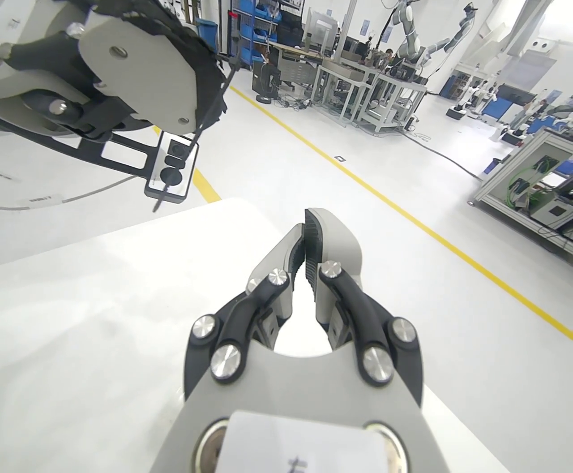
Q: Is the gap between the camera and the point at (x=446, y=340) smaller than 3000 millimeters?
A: Yes
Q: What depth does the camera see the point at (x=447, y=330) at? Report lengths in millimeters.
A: It's 1236 millimeters away.
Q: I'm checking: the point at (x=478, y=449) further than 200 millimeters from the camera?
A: Yes
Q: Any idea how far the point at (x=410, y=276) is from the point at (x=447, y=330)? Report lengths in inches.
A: Best guess: 14.7 inches.
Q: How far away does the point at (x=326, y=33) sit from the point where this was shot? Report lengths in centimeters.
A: 332.2 centimeters, roughly.
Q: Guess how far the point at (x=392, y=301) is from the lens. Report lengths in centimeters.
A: Looks like 128.7 centimeters.
